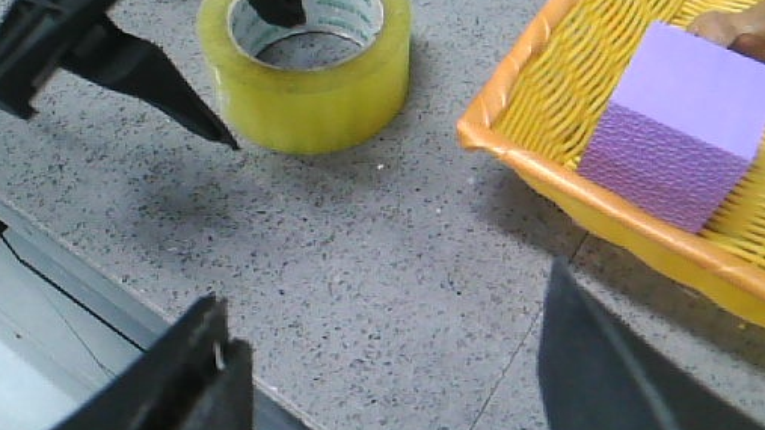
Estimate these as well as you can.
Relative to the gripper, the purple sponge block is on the right.
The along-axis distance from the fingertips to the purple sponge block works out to 187 mm.
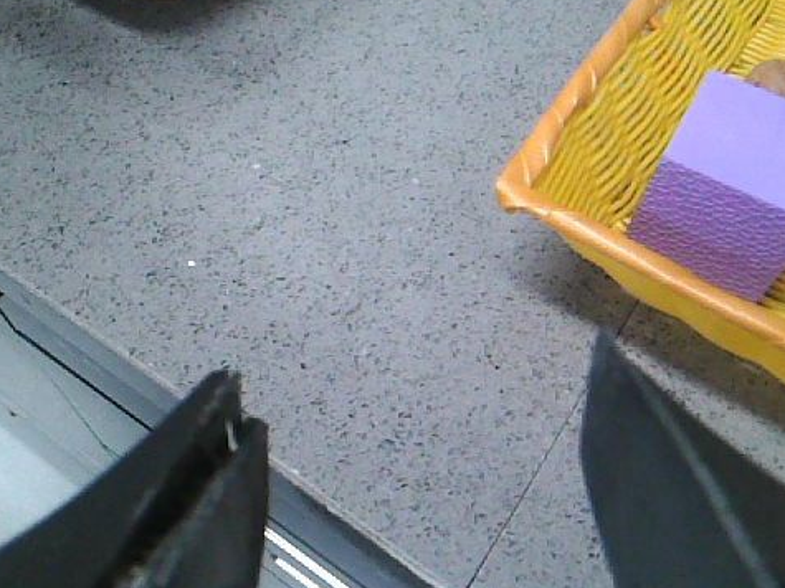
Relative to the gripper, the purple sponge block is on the right.
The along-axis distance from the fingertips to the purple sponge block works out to 188 mm.
